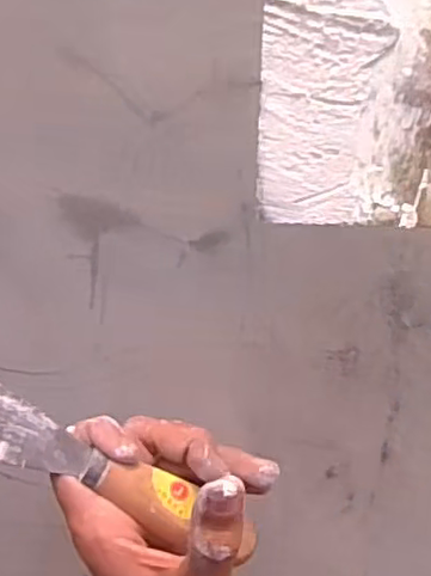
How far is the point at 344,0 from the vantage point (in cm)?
22.8

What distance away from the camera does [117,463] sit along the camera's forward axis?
296 mm

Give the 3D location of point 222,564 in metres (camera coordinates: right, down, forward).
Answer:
(0.003, 0.097, 0.257)

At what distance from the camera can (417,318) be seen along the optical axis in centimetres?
35.3

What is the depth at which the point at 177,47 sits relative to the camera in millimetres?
333

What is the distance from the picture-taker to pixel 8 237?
0.36m

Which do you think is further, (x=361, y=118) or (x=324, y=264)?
(x=324, y=264)

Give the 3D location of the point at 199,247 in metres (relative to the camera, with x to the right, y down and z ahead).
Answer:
(-0.007, -0.017, 0.353)

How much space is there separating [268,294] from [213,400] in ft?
0.19

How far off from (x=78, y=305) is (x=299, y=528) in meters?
0.16

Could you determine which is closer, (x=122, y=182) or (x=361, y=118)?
(x=361, y=118)

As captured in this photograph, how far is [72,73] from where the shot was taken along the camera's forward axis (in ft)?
1.11

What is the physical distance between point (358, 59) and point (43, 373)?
21.1 cm

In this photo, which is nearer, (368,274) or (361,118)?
(361,118)

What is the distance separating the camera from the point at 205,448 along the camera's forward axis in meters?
0.31

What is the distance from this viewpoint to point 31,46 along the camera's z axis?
1.111ft

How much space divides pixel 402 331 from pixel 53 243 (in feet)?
0.55

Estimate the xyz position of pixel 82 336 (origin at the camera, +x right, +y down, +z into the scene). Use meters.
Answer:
(-0.063, 0.024, 0.361)

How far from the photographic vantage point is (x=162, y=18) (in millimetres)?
331

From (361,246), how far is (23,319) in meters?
0.16

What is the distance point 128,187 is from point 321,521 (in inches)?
7.52
